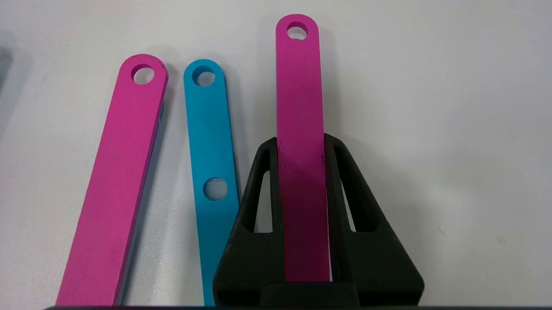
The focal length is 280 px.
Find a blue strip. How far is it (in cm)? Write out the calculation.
Location: (209, 129)
Edge pixels: (193, 183), (235, 179)
Span in pixels = sqrt((235 - 193)**2 + (183 - 179)**2) = 42 px
True span ~ 1.8 cm
Distance from the camera = focal length * true span / span in pixels = 280 * 1.8 / 42 = 12.0 cm
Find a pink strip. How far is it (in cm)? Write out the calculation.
Location: (92, 284)
Edge pixels: (90, 176), (141, 190)
Span in pixels = sqrt((141 - 90)**2 + (190 - 176)**2) = 53 px
True span ~ 2.2 cm
Distance from the camera = focal length * true span / span in pixels = 280 * 2.2 / 53 = 11.6 cm
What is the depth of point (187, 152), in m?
0.123
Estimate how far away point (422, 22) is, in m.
0.149
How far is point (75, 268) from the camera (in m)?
0.108
